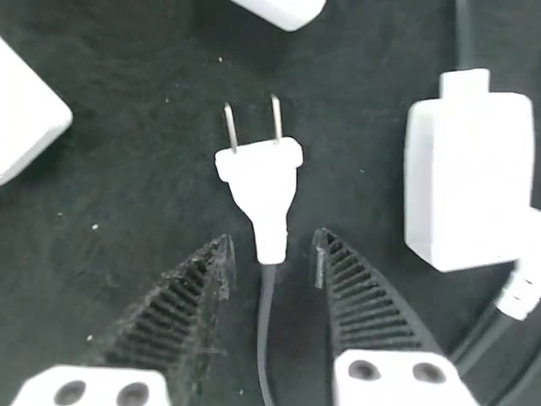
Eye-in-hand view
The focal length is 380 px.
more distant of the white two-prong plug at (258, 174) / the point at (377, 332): white two-prong plug at (258, 174)
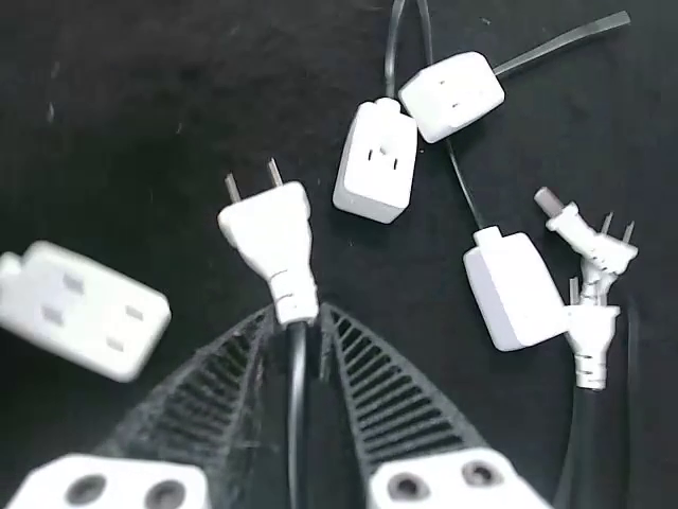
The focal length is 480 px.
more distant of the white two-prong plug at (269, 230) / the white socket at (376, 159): white socket
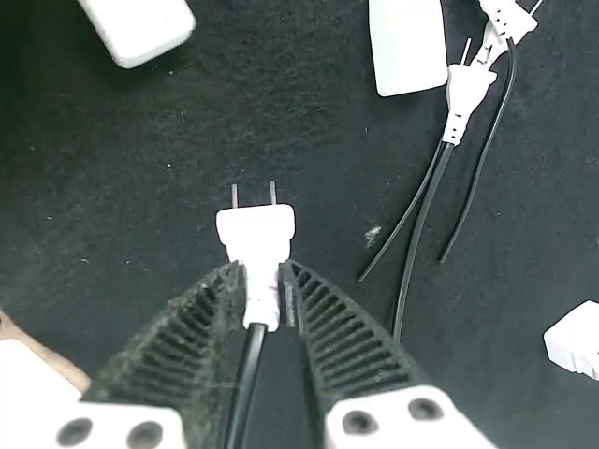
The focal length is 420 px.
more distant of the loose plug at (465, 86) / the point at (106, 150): loose plug at (465, 86)
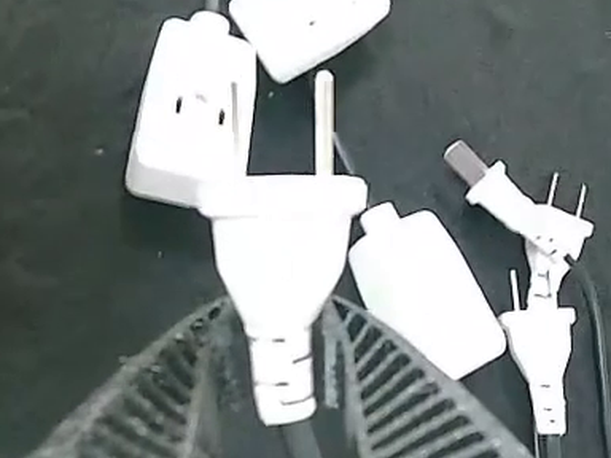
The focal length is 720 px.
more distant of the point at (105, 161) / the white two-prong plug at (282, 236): point at (105, 161)
